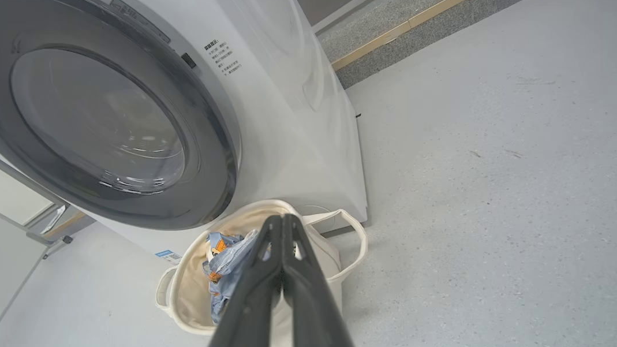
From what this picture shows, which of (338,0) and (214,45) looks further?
(338,0)

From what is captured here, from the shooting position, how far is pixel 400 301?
1.625ft

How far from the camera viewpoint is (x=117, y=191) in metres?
0.555

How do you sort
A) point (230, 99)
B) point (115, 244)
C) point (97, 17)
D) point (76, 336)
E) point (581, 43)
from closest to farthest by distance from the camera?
point (97, 17)
point (230, 99)
point (581, 43)
point (76, 336)
point (115, 244)

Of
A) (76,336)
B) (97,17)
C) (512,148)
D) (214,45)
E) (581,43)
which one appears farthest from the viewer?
(76,336)

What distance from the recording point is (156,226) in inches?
22.81

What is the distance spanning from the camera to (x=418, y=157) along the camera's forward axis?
69.6cm

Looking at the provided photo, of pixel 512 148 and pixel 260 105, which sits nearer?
pixel 260 105

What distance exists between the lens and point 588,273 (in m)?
0.394

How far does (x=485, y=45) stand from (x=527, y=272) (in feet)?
2.217

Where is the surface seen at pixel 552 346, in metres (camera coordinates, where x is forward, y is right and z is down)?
(0.361, 0.306, 0.217)

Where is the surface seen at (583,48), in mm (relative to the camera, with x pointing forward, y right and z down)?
(659, 608, -276)

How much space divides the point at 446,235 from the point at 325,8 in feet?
3.293

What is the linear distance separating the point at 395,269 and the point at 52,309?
1.599 metres

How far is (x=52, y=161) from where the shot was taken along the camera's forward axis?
50.9 cm

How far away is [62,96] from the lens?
455mm

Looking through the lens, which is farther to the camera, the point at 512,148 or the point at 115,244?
the point at 115,244

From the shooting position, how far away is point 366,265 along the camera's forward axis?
0.573 m

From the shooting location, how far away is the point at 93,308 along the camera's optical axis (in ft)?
3.369

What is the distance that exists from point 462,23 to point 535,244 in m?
0.764

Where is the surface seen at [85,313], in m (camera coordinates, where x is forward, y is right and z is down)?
(1.029, -0.899, 0.568)

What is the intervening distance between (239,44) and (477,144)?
537 mm

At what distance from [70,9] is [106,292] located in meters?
1.154
